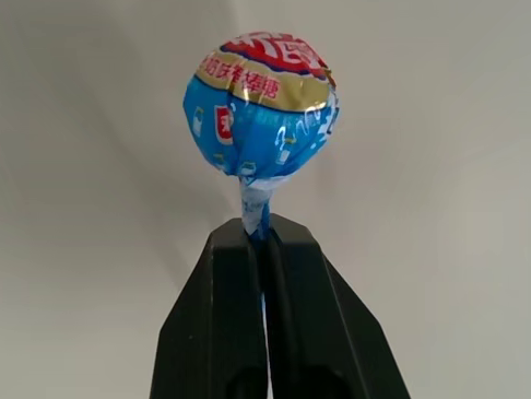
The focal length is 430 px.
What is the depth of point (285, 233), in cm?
8.4
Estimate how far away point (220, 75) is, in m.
0.075
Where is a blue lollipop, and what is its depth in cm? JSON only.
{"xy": [261, 108], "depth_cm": 7.2}
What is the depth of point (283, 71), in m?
0.075
